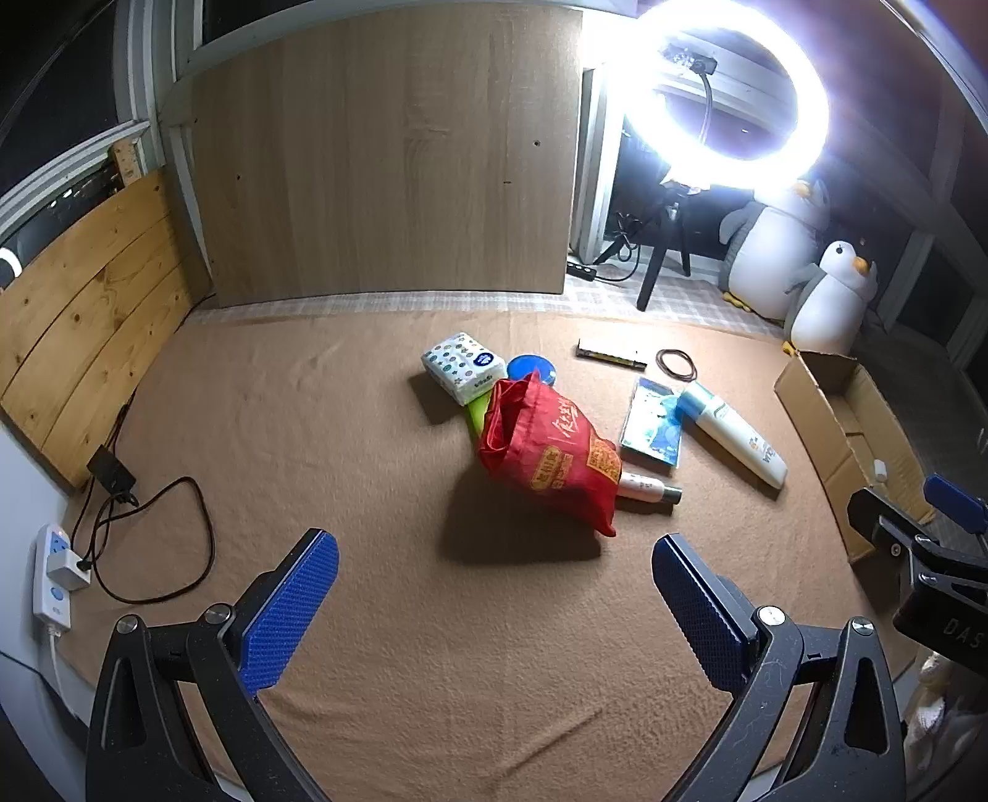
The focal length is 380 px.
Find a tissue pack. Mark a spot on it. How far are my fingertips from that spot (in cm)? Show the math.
Where the fingertips would meet: at (495, 520), depth ≈ 13.1 cm
Tissue pack: at (464, 366), depth ≈ 35.1 cm
Ahead = object depth - fingertip depth = 35.1 - 13.1 = 22.0 cm
Right of the fingertips ≈ -2.9 cm
Down from the fingertips ≈ -8.6 cm
Straight-line distance = √(ahead² + right² + down²) = √(22.0² + (-2.9)² + (-8.6)²) = 23.8 cm
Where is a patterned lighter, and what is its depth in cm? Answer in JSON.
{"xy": [611, 353], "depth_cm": 41.4}
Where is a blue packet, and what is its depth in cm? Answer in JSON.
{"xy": [654, 425], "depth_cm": 35.2}
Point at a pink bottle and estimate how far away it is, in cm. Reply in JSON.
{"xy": [649, 489], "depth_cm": 29.5}
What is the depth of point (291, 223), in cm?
42.7
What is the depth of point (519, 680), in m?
0.216
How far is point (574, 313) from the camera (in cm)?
47.3
